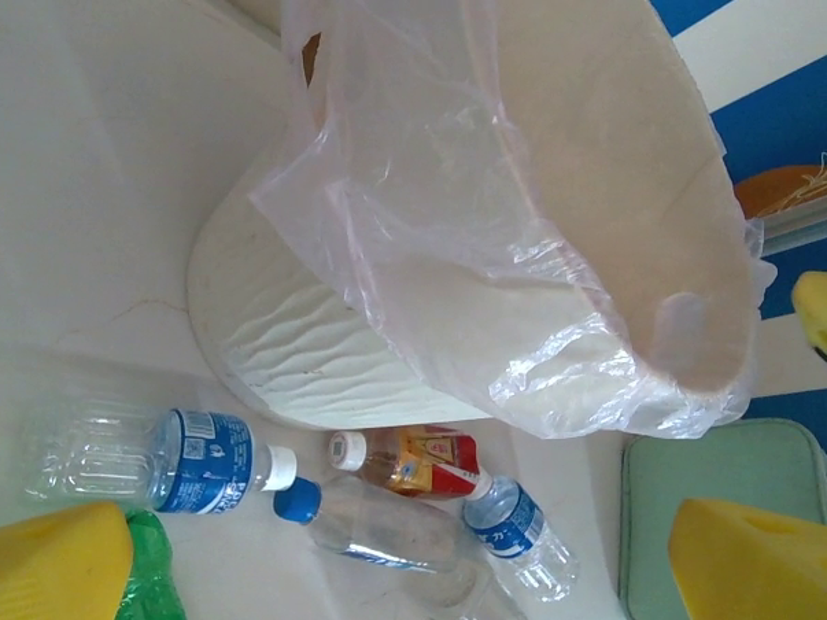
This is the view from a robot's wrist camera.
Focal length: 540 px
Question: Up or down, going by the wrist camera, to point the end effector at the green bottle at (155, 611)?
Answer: down

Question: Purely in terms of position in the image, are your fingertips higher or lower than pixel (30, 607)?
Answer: higher

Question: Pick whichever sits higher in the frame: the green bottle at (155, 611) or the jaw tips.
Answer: the jaw tips

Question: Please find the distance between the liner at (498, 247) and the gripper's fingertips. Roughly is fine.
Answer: approx. 11 centimeters

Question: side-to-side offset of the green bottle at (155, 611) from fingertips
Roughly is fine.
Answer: left: 13 centimeters

